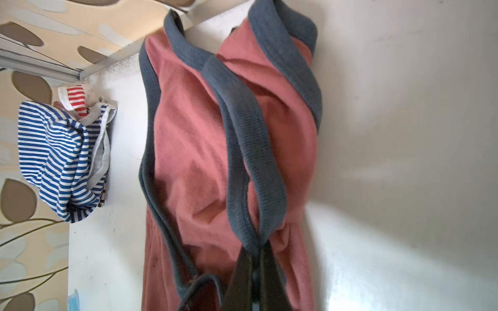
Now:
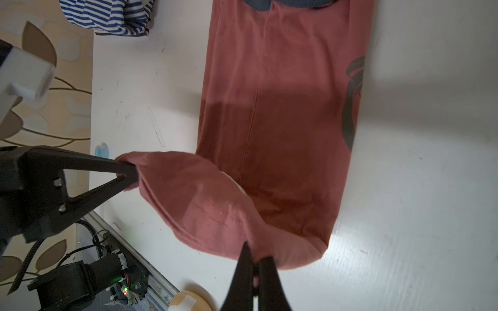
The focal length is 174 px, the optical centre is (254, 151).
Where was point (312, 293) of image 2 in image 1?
out of view
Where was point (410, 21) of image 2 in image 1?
out of view
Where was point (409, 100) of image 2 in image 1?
out of view
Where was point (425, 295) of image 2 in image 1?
out of view
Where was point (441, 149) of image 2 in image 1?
out of view
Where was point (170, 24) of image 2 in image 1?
[119, 207]
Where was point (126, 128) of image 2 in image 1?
[91, 291]
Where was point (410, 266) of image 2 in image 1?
out of view
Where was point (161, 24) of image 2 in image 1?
[113, 201]
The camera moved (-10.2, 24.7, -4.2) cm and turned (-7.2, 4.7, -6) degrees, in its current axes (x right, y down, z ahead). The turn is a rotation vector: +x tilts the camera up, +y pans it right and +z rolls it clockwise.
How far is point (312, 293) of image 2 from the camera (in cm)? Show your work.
In image 1: out of view, so can't triangulate
Estimated depth: about 21.6 cm
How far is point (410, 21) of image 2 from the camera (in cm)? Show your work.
In image 1: out of view, so can't triangulate
Estimated depth: about 16.0 cm
